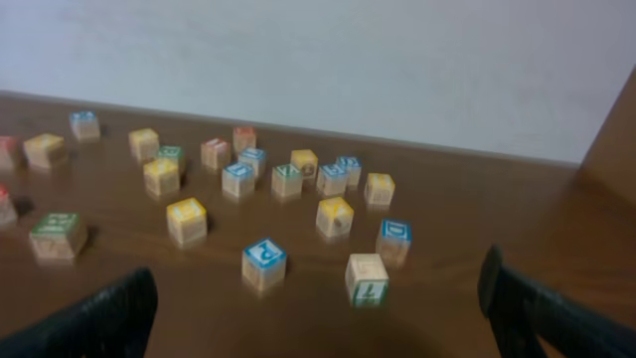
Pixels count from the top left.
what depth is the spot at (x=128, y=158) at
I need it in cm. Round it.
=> roughly 45 centimetres
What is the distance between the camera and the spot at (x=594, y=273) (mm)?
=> roughly 370 millimetres
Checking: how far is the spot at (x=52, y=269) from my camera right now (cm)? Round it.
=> roughly 28 centimetres
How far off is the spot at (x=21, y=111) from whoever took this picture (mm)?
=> roughly 525 millimetres
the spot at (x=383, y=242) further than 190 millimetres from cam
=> yes
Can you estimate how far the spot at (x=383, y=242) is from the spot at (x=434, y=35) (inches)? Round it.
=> roughly 15 inches
